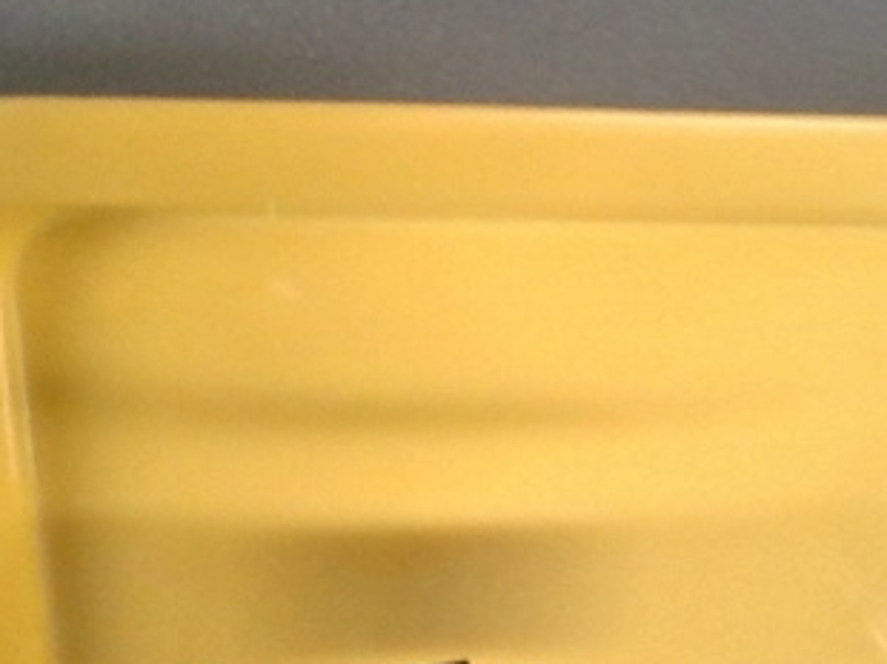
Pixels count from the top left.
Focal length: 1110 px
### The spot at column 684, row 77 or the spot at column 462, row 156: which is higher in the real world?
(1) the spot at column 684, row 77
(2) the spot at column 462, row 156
(2) the spot at column 462, row 156

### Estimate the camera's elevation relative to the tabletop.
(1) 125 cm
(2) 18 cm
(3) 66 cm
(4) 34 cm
(2) 18 cm

